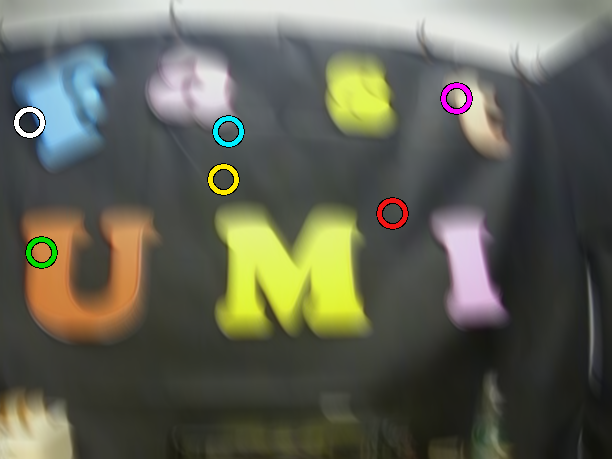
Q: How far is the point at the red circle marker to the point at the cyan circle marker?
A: 18.4 inches.
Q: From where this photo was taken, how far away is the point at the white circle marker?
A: 37.4 inches.
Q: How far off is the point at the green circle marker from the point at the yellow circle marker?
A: 18.2 inches.
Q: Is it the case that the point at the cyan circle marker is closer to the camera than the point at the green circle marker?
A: No.
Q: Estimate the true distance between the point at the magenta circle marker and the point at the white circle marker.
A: 46.6 inches.
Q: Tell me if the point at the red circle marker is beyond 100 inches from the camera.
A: No.
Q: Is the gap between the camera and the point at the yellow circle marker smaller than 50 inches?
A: Yes.
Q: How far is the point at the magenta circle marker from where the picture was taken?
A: 48.4 inches.
